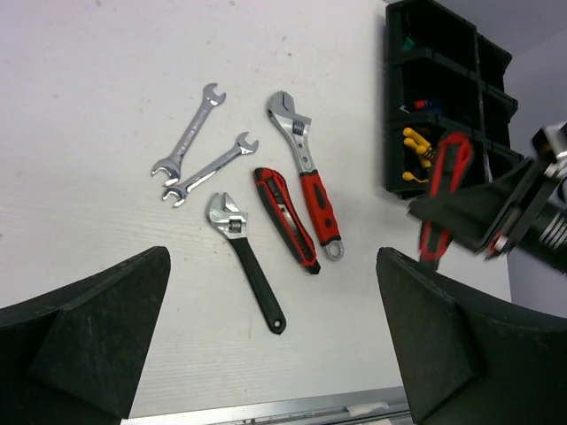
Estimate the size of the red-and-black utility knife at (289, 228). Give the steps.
Real span: about 15.4 cm
Endpoints: (262, 168), (311, 274)
Span in pixels = sqrt((311 - 262)^2 + (274 - 168)^2) = 117 px
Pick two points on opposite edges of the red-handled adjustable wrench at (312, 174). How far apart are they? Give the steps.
Real span: about 24.4 cm
Endpoints: (279, 92), (343, 251)
Span in pixels = sqrt((343 - 279)^2 + (251 - 92)^2) = 171 px
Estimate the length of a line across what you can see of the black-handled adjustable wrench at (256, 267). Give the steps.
Real span: about 17.9 cm
Endpoints: (215, 195), (286, 320)
Span in pixels = sqrt((286 - 215)^2 + (320 - 195)^2) = 144 px
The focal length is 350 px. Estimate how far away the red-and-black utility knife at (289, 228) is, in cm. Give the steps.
Depth = focal length * real span / span in pixels = 350 * 15.4 / 117 = 46.1 cm
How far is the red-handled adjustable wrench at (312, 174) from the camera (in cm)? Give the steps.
Depth = focal length * real span / span in pixels = 350 * 24.4 / 171 = 49.9 cm
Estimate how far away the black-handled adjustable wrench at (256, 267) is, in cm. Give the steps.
Depth = focal length * real span / span in pixels = 350 * 17.9 / 144 = 43.5 cm
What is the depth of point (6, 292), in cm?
31.2
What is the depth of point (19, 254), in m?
0.322
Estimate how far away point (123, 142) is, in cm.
38.6
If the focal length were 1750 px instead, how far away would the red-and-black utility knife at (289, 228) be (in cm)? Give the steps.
Depth = focal length * real span / span in pixels = 1750 * 15.4 / 117 = 230.3 cm
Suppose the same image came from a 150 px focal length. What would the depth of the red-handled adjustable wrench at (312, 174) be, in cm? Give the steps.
Depth = focal length * real span / span in pixels = 150 * 24.4 / 171 = 21.4 cm
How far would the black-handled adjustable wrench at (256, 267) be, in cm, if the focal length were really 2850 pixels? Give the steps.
Depth = focal length * real span / span in pixels = 2850 * 17.9 / 144 = 354.3 cm
